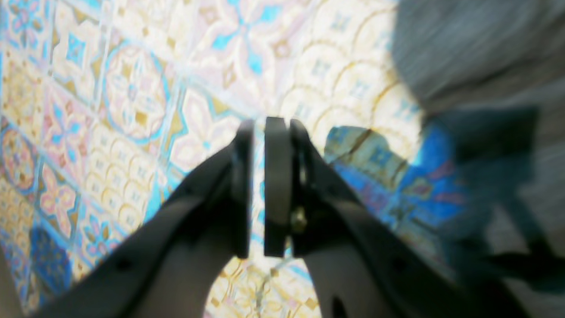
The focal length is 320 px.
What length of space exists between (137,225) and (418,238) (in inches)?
10.11

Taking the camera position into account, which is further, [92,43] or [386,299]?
[92,43]

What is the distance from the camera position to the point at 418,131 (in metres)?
0.181

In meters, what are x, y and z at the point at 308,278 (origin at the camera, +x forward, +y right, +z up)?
(0.230, 0.018, -0.085)

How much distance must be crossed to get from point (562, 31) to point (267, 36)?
0.498ft

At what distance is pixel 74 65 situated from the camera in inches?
12.61

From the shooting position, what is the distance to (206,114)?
251 mm

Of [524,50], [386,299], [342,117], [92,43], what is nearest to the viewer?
[386,299]

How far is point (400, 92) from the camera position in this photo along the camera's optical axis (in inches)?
7.17

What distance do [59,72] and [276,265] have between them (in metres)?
0.304

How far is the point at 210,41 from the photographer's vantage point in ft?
0.777

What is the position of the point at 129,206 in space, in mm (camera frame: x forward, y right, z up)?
(317, -153, -48)

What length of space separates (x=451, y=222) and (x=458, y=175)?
27 mm

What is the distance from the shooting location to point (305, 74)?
8.16 inches

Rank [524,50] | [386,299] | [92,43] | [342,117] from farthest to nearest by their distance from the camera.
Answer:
[92,43] → [342,117] → [524,50] → [386,299]

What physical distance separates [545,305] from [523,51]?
124mm

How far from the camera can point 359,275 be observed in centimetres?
6.7

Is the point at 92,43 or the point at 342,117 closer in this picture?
the point at 342,117

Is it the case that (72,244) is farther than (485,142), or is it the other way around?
(72,244)

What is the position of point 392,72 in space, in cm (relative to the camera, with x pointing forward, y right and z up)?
(18.2, 6.1, 4.8)

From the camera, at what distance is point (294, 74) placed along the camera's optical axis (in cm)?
21.1

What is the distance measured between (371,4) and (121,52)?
217mm

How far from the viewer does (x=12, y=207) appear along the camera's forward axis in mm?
443
